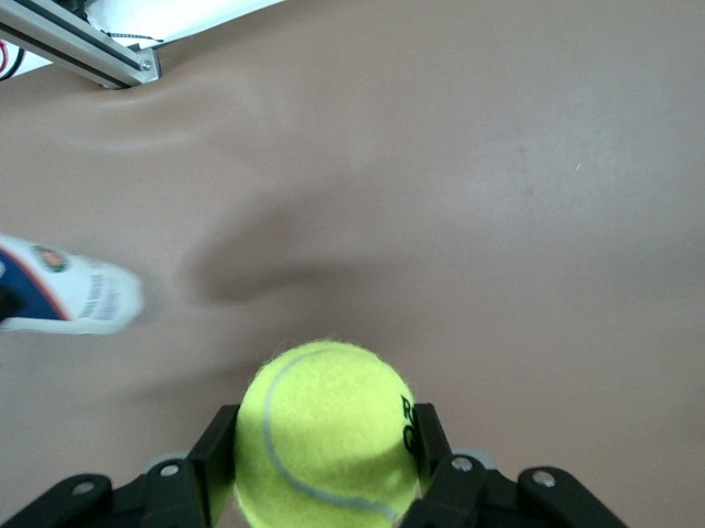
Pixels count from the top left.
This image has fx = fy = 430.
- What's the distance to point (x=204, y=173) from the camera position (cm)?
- Around 53.1 cm
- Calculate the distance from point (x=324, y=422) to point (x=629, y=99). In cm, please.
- Around 50.5 cm
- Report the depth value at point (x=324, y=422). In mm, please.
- Around 129 mm
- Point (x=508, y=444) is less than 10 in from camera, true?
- No
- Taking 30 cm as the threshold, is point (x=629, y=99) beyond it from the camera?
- Yes
